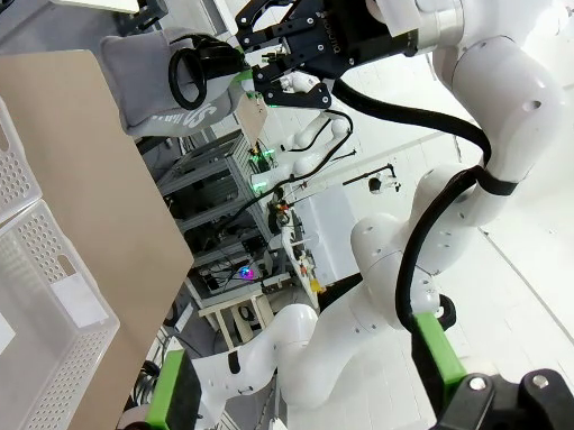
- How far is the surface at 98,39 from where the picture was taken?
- 2.665 m from the camera.
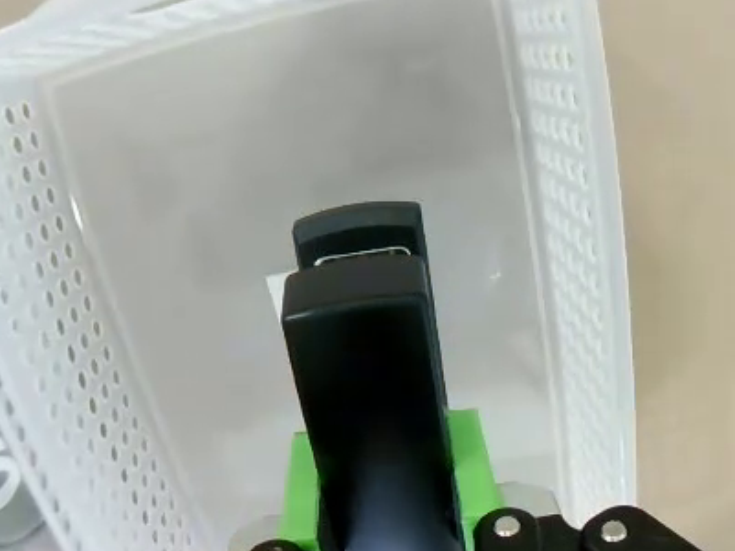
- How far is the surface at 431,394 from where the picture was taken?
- 0.119 m from the camera.
